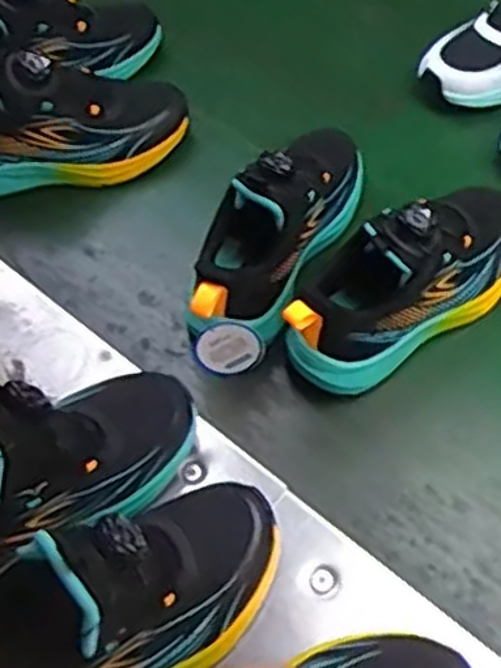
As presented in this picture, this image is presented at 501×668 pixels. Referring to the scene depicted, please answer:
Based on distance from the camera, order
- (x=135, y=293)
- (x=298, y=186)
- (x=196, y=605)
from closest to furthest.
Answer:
(x=196, y=605) < (x=298, y=186) < (x=135, y=293)

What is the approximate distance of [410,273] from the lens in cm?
57.1

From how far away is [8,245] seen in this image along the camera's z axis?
75.6 cm

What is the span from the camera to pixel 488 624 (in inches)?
21.23

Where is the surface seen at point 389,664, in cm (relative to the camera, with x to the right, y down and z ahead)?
(7.3, 17.3, 46.4)

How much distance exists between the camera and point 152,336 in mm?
645

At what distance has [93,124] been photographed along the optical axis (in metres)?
0.696

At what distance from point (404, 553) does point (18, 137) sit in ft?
1.391

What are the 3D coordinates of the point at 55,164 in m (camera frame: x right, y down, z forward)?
(-0.163, -0.142, 0.709)

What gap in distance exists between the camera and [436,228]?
1.871 ft

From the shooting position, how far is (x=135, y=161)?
2.366 ft

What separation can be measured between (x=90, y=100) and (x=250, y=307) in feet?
0.749

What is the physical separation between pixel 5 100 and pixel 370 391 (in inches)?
14.27

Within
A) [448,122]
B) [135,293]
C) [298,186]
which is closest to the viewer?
[298,186]

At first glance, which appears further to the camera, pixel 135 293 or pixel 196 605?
pixel 135 293

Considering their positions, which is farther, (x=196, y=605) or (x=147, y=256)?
(x=147, y=256)

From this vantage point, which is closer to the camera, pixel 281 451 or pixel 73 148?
pixel 281 451

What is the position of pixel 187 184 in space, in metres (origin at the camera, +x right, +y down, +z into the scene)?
(-0.053, -0.125, 0.708)

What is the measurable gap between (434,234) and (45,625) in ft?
1.098

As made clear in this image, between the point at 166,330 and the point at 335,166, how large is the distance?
18.2 cm

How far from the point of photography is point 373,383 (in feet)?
2.026

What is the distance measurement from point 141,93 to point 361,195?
0.210 meters

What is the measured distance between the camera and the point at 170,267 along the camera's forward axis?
2.190 ft
